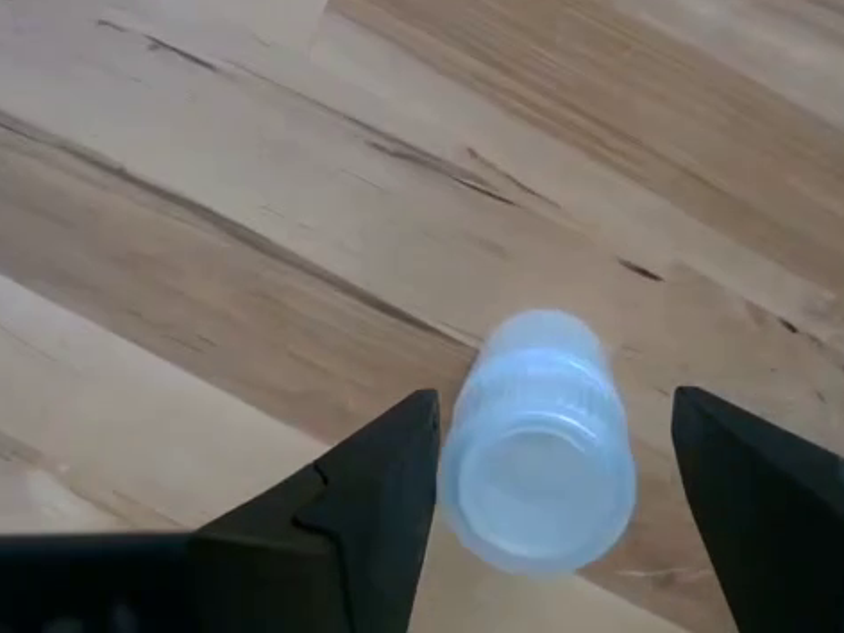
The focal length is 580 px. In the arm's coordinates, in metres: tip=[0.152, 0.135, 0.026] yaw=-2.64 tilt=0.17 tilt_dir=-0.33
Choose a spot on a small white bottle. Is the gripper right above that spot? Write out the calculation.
Small white bottle: pixel (537, 469)
Going straight down, the gripper lands at: (567, 411)
Error right in the image ≈ -0.004 m
Error up in the image ≈ 0.000 m
Image right, in the arm's axes = (cos(yaw), sin(yaw)) = (cos(-2.64), sin(-2.64)) = (-0.877, -0.481)
Image up, in the arm's axes = (-sin(yaw), cos(yaw)) = (0.481, -0.877)
Move = error right · image right + error up · image up = -0.004 · (-0.877, -0.481) + 0.000 · (0.481, -0.877) = (0.004, 0.002) m
Goal = tip + move = (0.152, 0.135) + (0.004, 0.002) = (0.156, 0.137) m
Length of the move = √(0.004² + 0.002²) = 0.004 m
Lined up (within 0.02 m)? 0.004 < 0.02, so yes
